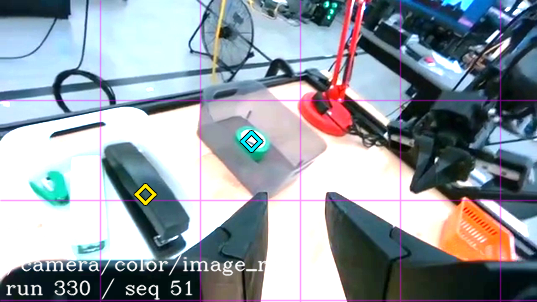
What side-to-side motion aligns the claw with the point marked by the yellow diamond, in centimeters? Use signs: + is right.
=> -14.4
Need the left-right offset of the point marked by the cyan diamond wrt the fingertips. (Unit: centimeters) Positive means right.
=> -4.5
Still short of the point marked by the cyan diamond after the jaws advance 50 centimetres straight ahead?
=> no
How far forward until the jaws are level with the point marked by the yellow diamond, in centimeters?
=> 15.9
